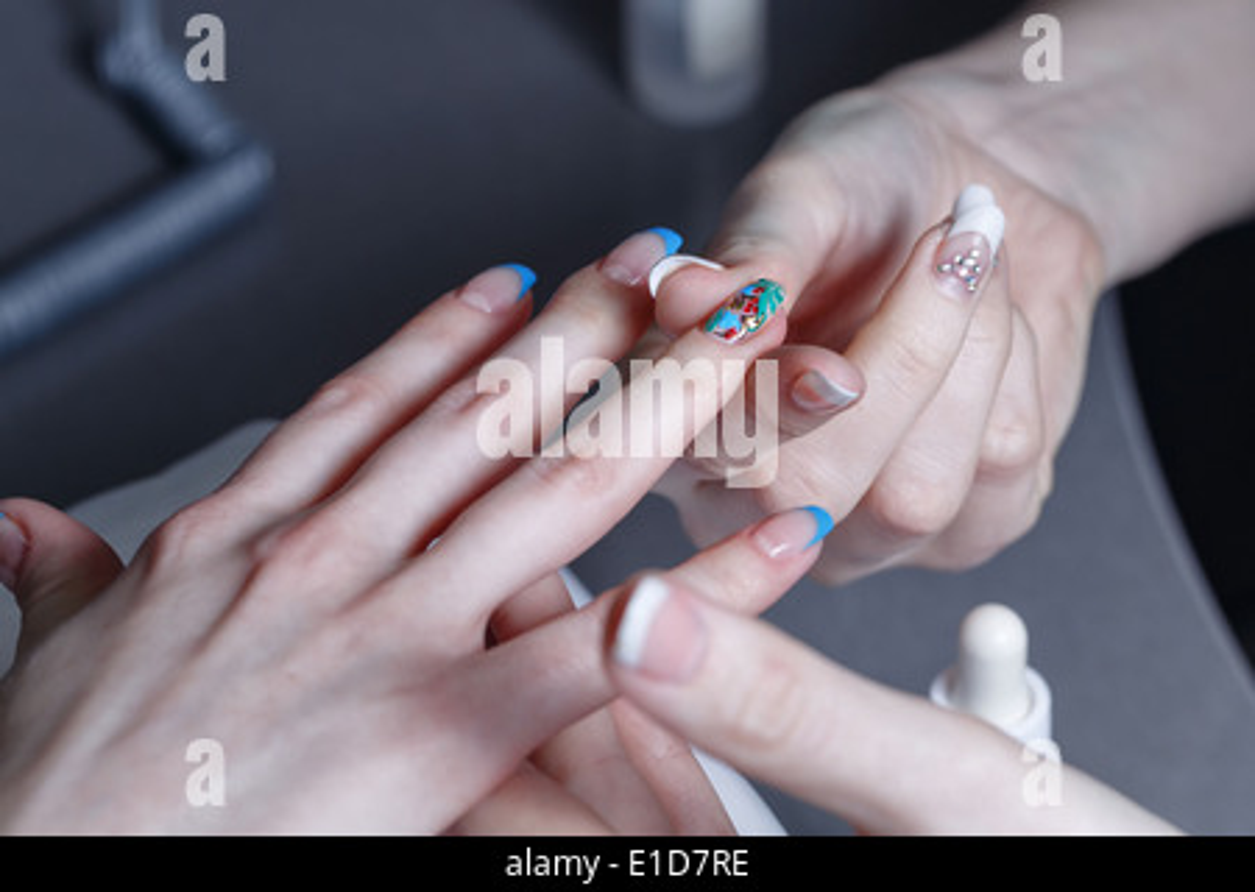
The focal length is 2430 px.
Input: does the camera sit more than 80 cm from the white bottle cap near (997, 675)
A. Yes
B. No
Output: B. No
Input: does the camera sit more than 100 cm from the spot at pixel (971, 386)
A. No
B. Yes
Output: A. No
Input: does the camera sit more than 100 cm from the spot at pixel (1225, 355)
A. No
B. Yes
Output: A. No
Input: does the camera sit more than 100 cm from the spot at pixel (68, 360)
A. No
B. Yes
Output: A. No
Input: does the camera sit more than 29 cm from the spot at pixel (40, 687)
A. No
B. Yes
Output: B. Yes
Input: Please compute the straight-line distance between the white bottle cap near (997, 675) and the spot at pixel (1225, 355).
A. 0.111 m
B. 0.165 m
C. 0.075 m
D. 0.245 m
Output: B. 0.165 m
